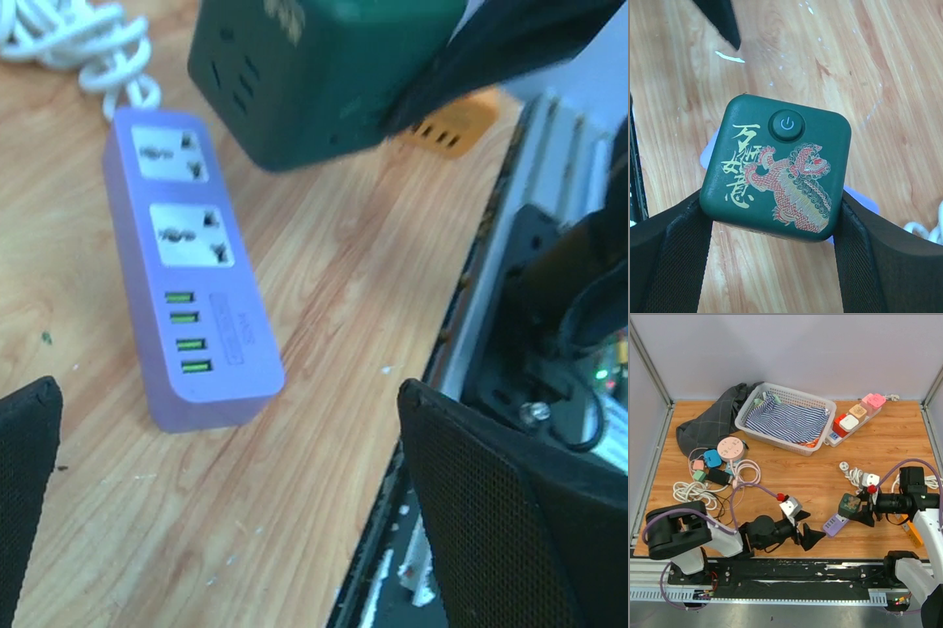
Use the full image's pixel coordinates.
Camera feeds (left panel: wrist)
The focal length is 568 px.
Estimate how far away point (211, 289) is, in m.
0.237
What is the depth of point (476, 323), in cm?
32.9
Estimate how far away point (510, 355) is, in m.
0.318
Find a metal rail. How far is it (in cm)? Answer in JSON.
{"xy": [485, 272], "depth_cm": 35.6}
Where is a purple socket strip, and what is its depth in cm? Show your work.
Location: (190, 275)
Endpoints: (124, 277), (246, 254)
Span in the image = sqrt((246 - 124)^2 + (277 - 254)^2) = 124 px
Physical span: about 5.5 cm
Distance from the camera = focal length * physical span / span in the image = 568 * 5.5 / 124 = 25.2 cm
